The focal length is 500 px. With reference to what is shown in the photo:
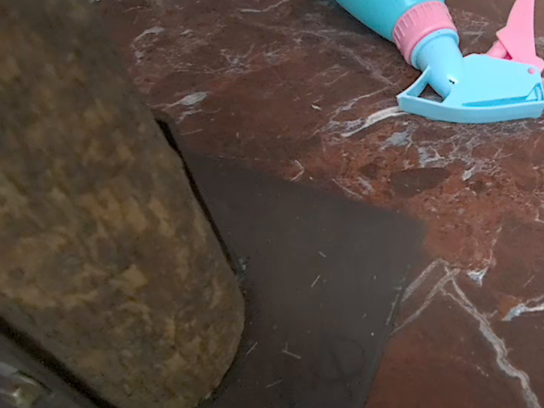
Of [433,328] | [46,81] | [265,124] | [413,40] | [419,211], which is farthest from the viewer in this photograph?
[265,124]

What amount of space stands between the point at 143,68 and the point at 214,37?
4.0 cm

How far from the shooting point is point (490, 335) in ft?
0.570

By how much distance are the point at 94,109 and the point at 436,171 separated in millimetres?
152

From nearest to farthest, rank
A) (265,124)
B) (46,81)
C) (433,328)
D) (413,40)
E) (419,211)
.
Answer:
(46,81), (433,328), (419,211), (413,40), (265,124)

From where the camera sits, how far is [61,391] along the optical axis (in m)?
0.155

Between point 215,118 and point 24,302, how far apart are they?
0.508 ft

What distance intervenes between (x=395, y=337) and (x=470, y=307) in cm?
3.0

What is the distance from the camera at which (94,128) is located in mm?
110

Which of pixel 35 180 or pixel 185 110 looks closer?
pixel 35 180

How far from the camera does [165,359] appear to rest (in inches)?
6.22

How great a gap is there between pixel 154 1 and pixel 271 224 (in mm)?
181

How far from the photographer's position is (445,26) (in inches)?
9.08

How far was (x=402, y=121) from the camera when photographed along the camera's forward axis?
0.790ft

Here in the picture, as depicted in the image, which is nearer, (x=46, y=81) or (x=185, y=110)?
(x=46, y=81)

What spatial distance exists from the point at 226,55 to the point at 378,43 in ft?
0.272

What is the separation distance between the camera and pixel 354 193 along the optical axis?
223 mm

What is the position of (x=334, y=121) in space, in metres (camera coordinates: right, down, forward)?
(0.031, -0.038, 0.250)

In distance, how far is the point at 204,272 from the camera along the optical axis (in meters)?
0.157

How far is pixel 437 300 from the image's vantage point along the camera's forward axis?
187 mm

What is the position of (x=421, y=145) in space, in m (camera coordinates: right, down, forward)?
(0.070, -0.026, 0.230)

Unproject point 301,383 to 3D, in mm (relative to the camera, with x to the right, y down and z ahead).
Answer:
(12, 57, 181)

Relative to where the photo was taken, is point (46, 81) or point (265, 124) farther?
point (265, 124)
